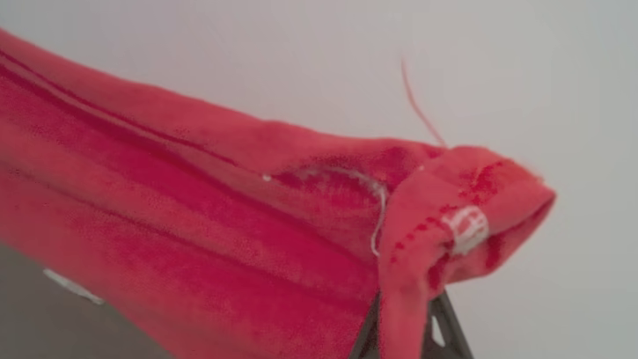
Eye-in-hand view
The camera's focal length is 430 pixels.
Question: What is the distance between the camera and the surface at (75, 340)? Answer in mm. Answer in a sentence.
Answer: Looking through the camera, the surface at (75, 340) is about 331 millimetres away.

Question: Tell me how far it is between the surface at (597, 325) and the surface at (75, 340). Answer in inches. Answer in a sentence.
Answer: Going straight from the surface at (597, 325) to the surface at (75, 340) covers 15.6 inches.

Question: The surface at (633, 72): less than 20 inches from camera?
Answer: yep

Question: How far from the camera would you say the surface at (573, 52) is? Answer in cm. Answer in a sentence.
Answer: The camera sees the surface at (573, 52) at a depth of 32.9 centimetres.

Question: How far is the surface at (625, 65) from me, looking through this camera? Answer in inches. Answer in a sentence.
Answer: The surface at (625, 65) lies at roughly 12.2 inches from the camera.

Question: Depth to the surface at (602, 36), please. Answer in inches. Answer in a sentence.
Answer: Along the camera's viewing axis, the surface at (602, 36) is 12.6 inches out.

